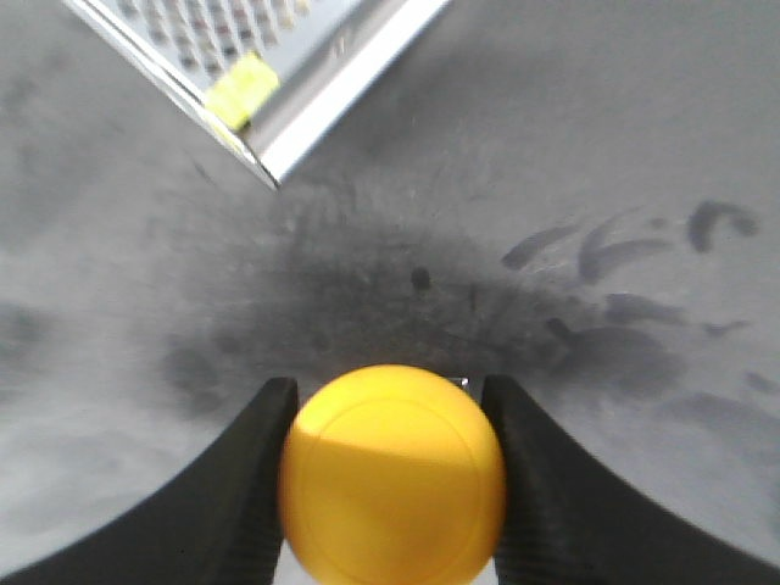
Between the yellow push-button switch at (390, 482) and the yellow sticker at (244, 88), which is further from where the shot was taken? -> yellow sticker
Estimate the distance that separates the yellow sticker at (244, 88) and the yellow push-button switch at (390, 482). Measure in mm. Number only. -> 104
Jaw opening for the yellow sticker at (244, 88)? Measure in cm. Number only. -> 1.3
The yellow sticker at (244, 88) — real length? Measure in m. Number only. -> 0.019
